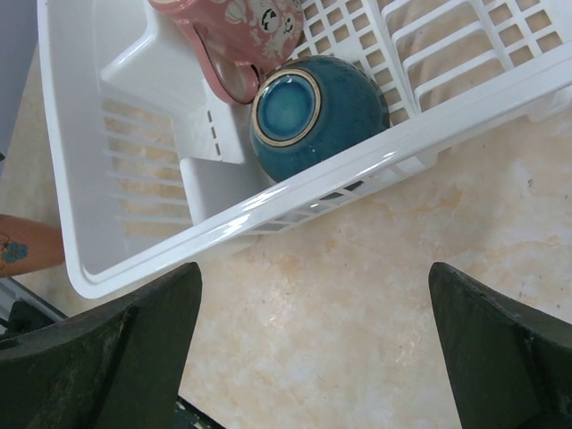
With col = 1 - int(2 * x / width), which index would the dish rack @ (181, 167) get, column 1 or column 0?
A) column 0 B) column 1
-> B
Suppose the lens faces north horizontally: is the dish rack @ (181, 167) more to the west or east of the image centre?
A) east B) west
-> B
